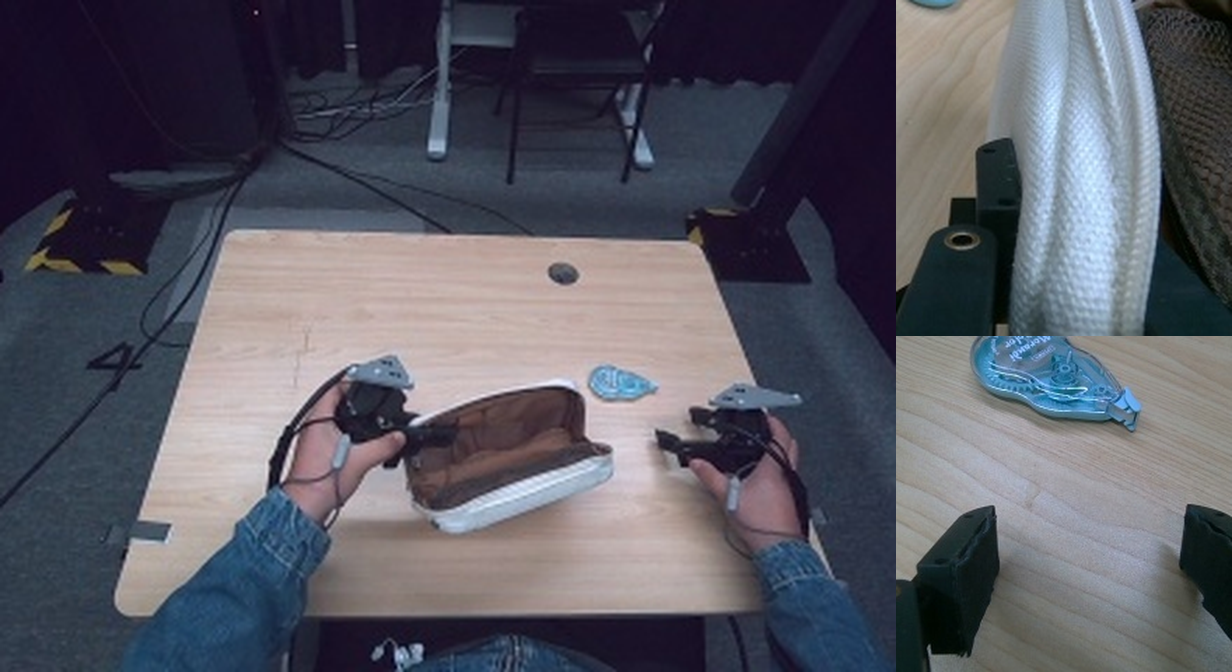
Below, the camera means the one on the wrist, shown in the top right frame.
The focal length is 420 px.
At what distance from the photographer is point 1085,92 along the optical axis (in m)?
0.087

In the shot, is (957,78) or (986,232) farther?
(957,78)

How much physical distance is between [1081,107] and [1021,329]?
0.043 metres

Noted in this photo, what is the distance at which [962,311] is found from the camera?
59 millimetres

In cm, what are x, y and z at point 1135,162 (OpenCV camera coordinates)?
(1.2, -0.1, 7.9)

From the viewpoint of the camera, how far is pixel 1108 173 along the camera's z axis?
0.260ft

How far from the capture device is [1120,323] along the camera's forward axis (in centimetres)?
6.8

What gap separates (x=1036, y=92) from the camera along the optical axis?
0.091 metres

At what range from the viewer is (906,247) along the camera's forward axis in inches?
7.66

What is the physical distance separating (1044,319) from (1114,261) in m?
0.015

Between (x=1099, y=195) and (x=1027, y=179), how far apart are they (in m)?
0.014

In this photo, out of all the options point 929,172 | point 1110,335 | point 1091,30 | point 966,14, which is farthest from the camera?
point 966,14

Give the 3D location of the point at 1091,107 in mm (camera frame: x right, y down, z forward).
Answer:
(5, -12, 85)

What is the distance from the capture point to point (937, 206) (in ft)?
0.709

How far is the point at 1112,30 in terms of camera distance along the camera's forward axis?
0.092 meters

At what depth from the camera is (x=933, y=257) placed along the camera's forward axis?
0.232 feet

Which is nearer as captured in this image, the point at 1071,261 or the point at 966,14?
the point at 1071,261

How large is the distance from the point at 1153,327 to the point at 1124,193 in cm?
2.4

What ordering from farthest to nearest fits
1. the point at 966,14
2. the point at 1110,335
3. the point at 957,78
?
the point at 966,14 → the point at 957,78 → the point at 1110,335

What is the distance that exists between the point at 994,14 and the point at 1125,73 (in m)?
0.292

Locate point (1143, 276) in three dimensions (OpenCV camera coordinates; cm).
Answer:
(1.2, 1.8, 7.0)
